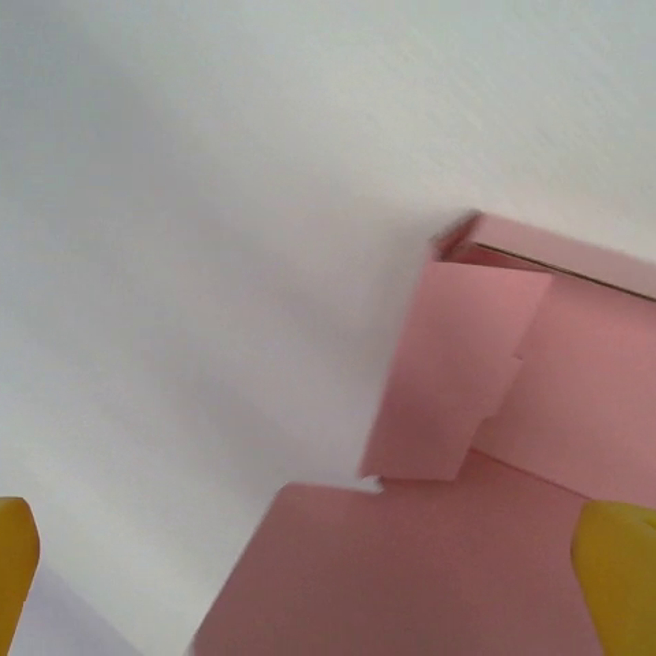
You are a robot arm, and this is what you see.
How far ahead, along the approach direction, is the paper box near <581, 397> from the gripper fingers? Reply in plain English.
Depth-wise, along the approach, the paper box near <581, 397> lies in front of the fingers by 4.1 inches.
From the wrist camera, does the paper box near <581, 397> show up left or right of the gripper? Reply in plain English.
The paper box near <581, 397> lies to the gripper's right.
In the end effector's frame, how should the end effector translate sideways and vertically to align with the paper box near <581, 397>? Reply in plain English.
The alignment correction needed for the paper box near <581, 397> in the tool frame is 4.0 inches to the right and 1.6 inches down.
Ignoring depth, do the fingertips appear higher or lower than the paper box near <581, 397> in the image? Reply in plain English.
In the image, the fingertips appear lower than the paper box near <581, 397>.
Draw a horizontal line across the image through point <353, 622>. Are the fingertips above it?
Yes.
